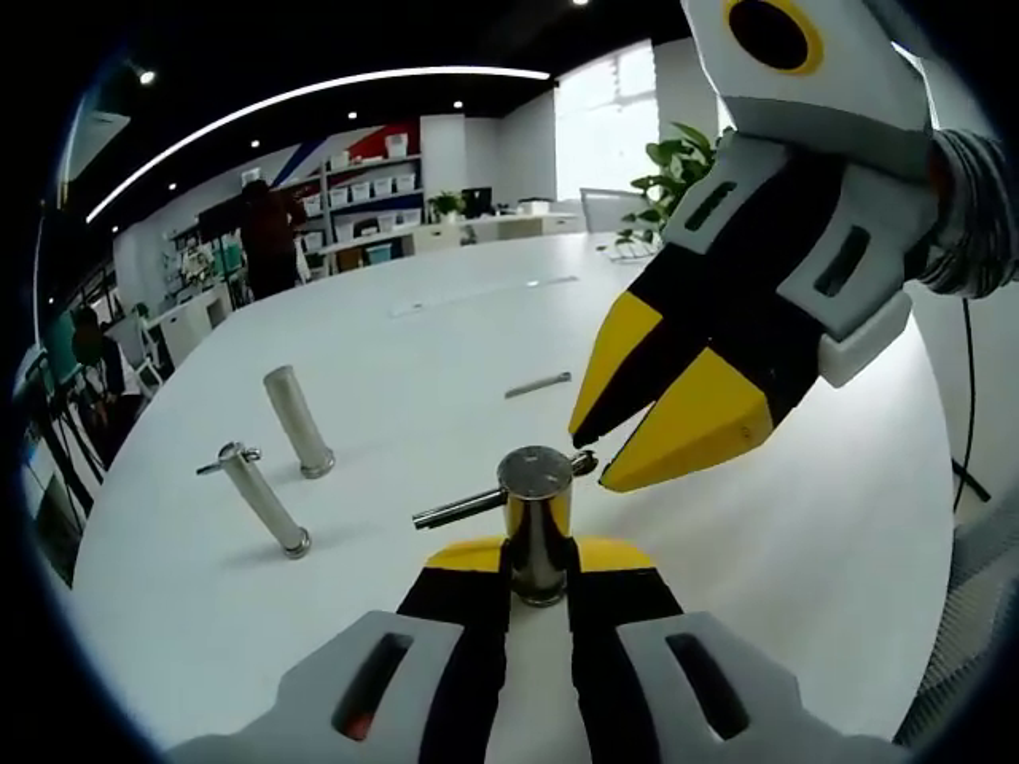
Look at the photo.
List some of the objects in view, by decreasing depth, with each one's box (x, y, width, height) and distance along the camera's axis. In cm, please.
white storage bin: [398, 209, 24, 19], 424.3 cm
white storage bin: [334, 223, 19, 19], 391.3 cm
white storage bin: [373, 177, 20, 20], 386.7 cm
white storage bin: [350, 181, 23, 21], 374.8 cm
white storage bin: [303, 231, 20, 22], 374.4 cm
grey shelving unit: [277, 153, 148, 94], 370.4 cm
white storage bin: [385, 134, 24, 24], 368.6 cm
white storage bin: [330, 186, 20, 23], 363.2 cm
white desk: [317, 213, 263, 45], 352.8 cm
black computer monitor: [462, 188, 30, 30], 318.2 cm
green potted plant: [428, 191, 37, 32], 283.1 cm
green potted plant: [615, 123, 101, 122], 60.4 cm

